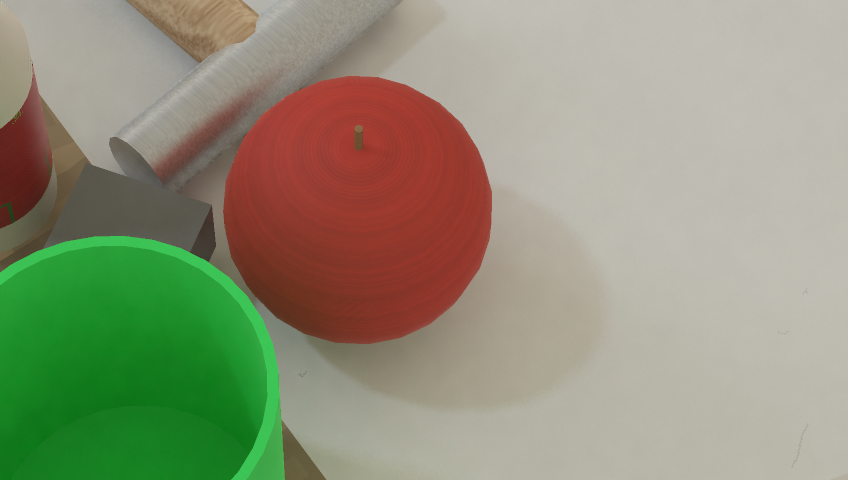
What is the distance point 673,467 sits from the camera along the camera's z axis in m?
0.724

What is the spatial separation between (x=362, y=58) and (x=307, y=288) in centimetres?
12.7

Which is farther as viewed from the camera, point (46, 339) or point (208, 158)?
point (208, 158)

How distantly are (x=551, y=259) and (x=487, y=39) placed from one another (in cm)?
8.6

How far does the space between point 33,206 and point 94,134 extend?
1.67 inches

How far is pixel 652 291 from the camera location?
75.3cm

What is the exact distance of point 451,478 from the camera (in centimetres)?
72.0

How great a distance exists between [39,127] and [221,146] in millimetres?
63

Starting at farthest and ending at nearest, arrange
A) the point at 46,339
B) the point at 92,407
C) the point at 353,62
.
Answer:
the point at 353,62
the point at 92,407
the point at 46,339

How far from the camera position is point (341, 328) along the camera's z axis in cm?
70.1

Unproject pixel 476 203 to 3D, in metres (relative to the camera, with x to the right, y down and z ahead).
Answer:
(0.016, -0.011, 0.701)

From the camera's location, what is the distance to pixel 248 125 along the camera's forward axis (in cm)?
76.2

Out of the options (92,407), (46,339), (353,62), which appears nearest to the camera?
(46,339)

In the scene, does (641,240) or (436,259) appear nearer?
(436,259)

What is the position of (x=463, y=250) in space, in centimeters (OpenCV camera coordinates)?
(1.2, 0.3, 69.8)

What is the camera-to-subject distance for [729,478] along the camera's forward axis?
723 mm

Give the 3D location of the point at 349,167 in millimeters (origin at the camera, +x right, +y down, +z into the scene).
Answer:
(-22, -21, 684)

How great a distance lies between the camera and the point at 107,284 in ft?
2.141

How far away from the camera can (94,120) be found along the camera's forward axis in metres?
0.777

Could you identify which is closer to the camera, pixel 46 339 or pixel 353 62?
pixel 46 339

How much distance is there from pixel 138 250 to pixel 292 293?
0.072 m

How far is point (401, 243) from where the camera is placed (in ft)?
2.245
